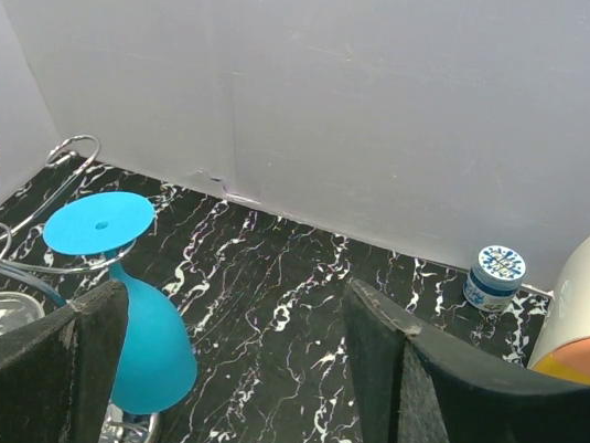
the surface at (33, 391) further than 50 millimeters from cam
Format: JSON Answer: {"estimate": true}
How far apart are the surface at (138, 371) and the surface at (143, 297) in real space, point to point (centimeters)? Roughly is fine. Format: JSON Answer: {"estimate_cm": 6}
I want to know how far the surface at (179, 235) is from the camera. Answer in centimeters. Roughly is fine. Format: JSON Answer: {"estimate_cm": 77}
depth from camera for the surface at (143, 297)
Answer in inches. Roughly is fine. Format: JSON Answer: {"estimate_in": 14}
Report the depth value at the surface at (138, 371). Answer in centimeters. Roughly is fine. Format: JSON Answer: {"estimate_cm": 35}
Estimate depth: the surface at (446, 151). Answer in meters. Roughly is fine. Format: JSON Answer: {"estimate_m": 0.63}
